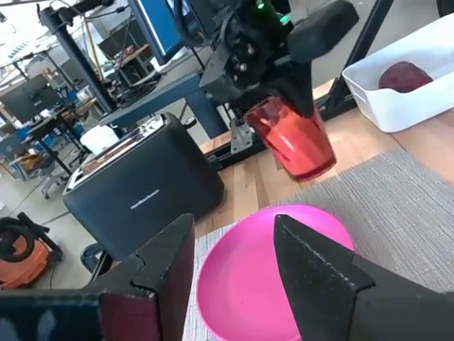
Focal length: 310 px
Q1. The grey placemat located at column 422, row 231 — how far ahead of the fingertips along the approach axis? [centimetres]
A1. 19

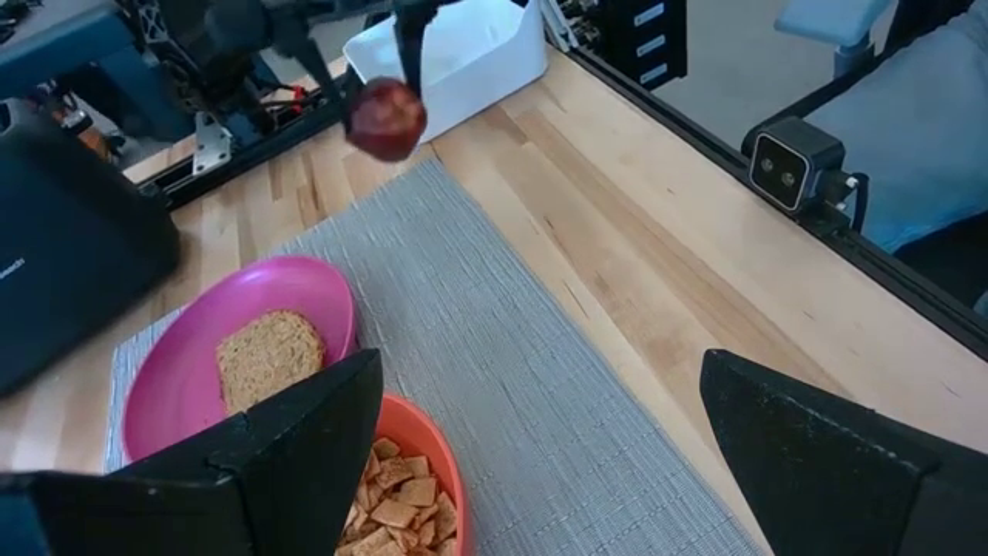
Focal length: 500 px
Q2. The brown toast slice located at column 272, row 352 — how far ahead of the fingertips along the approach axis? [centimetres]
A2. 24

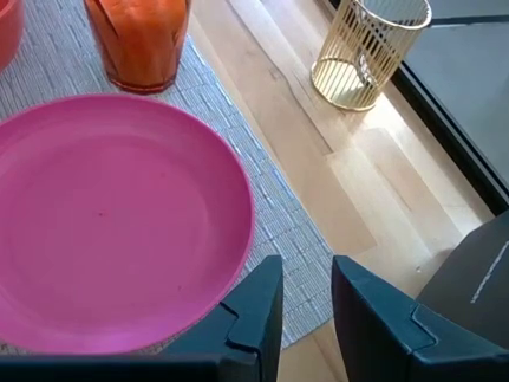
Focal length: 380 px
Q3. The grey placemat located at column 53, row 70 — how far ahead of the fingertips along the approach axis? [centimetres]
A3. 25

